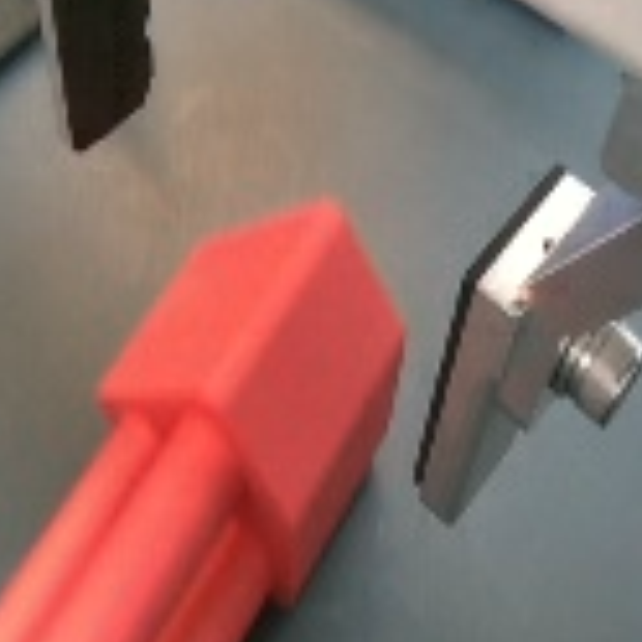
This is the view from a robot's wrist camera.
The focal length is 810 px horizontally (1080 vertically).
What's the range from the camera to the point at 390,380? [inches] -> 6.7 inches
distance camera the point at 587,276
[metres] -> 0.106 metres
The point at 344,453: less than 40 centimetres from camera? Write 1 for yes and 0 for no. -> 1
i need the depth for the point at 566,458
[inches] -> 8.1 inches
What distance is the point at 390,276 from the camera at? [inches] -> 9.0 inches
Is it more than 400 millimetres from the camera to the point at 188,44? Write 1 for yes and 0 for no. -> 0
